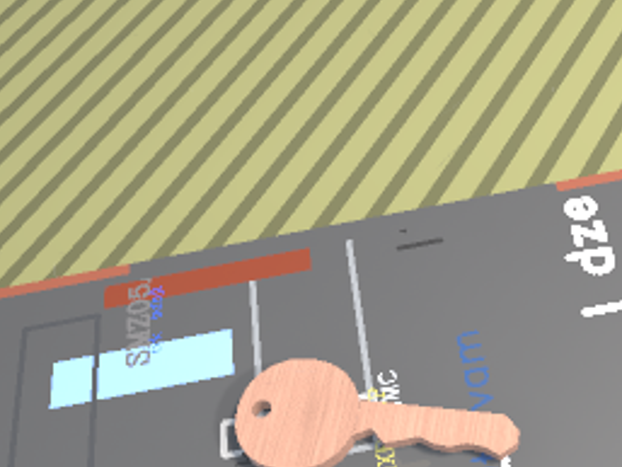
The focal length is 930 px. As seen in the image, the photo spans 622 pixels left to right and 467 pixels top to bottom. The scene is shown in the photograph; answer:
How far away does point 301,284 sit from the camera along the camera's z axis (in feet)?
0.68

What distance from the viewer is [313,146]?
262 millimetres

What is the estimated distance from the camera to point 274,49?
290 millimetres

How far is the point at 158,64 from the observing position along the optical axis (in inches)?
11.68

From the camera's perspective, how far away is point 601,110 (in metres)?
0.25

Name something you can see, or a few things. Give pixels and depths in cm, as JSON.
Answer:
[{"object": "key", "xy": [337, 419], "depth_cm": 18.0}]
